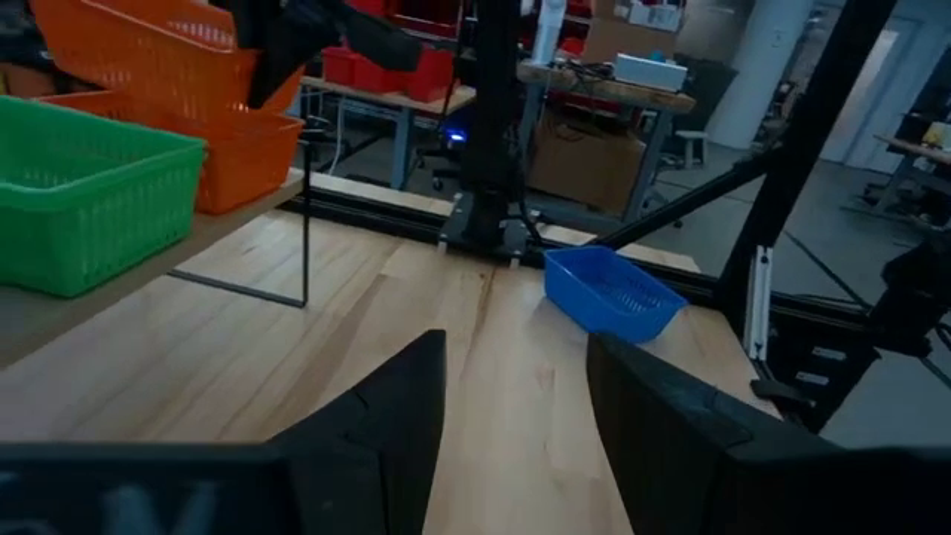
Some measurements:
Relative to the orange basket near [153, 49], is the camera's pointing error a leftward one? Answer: no
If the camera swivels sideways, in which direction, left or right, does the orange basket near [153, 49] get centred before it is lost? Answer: left
